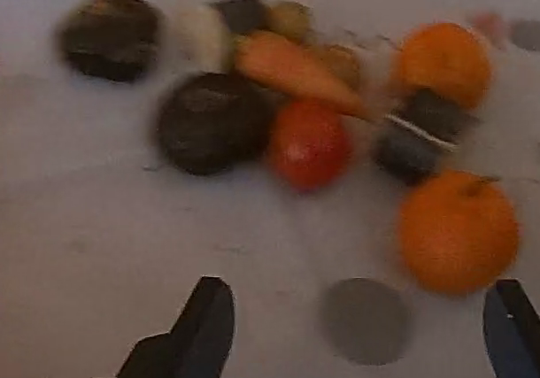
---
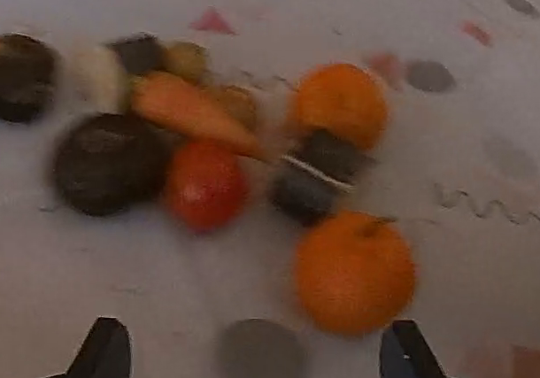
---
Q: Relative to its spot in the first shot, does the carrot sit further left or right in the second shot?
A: Left
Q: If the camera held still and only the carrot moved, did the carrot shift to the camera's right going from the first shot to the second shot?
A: No
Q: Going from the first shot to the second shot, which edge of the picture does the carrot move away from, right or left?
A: Right
